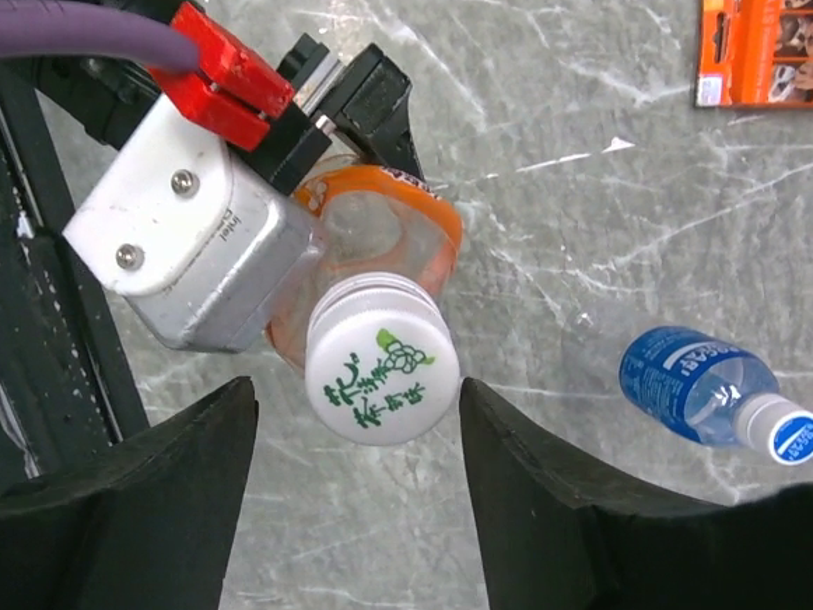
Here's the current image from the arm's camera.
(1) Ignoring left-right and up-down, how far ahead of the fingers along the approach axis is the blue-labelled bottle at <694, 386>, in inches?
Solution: 4 in
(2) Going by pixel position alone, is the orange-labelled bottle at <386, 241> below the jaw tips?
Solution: No
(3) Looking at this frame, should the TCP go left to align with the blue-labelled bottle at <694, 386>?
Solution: No
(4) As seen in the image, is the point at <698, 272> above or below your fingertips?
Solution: Above
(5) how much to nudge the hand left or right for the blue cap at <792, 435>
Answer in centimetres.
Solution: Right by 21 cm
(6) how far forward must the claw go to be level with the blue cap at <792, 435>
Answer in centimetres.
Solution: 5 cm
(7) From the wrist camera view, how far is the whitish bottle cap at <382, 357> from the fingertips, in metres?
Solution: 0.05 m
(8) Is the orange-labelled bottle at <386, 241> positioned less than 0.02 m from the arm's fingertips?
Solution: No
